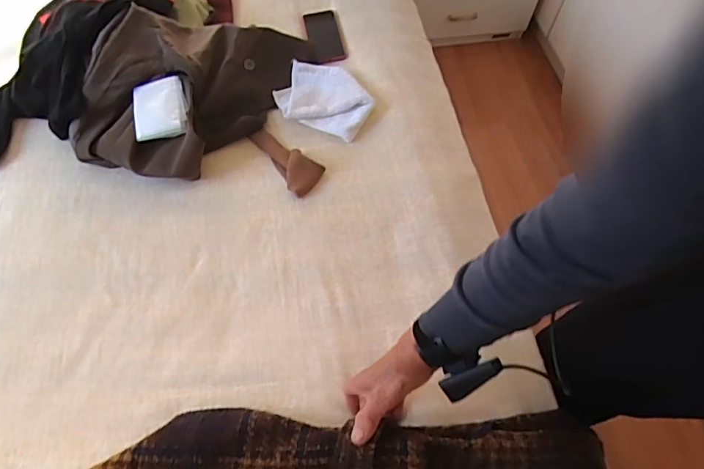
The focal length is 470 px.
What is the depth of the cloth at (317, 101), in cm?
95.0
